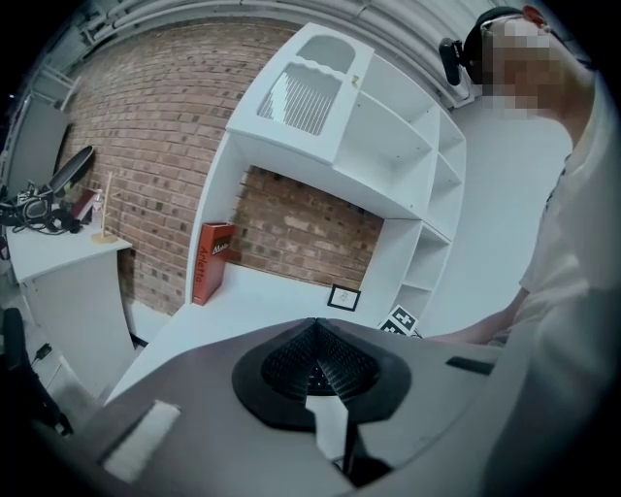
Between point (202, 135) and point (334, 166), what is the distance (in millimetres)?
683

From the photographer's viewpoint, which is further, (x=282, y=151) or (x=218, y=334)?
(x=282, y=151)

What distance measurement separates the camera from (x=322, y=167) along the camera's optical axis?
0.393 meters

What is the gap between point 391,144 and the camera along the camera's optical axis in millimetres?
546

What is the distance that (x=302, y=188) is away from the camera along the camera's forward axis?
2.182 ft

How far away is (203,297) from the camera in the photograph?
1.228 feet

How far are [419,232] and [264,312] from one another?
2.150ft

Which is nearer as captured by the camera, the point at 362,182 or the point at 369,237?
the point at 362,182

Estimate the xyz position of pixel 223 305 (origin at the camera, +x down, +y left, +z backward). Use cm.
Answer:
(19.7, 29.7, -42.6)

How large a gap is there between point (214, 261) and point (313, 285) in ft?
1.444

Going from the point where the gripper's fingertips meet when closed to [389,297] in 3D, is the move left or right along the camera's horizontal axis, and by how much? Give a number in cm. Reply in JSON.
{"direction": "right", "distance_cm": 31.1}

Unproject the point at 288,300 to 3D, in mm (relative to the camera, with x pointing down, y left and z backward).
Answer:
(239, 106, -622)

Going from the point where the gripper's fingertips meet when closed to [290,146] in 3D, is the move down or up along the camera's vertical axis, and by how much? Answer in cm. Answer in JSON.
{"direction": "up", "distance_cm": 30.8}

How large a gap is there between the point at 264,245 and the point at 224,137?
18.53 inches

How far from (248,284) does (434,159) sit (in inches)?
38.13

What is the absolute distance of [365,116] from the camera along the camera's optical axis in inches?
17.73

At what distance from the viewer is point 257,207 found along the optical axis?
0.636 metres

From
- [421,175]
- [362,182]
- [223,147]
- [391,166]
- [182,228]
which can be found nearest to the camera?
[223,147]

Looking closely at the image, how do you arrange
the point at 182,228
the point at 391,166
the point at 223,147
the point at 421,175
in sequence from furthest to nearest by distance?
1. the point at 391,166
2. the point at 182,228
3. the point at 421,175
4. the point at 223,147

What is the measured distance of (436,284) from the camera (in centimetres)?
59.1

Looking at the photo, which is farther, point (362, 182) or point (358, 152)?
point (358, 152)

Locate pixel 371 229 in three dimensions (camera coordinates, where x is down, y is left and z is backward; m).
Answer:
(-0.096, -0.330, -0.790)

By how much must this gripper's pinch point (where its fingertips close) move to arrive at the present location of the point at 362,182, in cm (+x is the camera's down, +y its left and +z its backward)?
(-24.4, -14.1, -29.6)

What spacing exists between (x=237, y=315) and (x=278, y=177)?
1.938ft

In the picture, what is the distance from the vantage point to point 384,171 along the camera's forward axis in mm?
662

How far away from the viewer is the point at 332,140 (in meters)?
0.343

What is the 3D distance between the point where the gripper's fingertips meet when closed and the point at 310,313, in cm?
51.9
